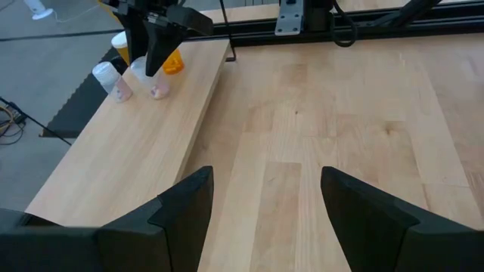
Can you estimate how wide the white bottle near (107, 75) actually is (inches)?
1.2 in
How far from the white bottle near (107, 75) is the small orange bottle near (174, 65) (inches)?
4.3 in
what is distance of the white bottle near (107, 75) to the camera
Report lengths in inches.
14.7 in
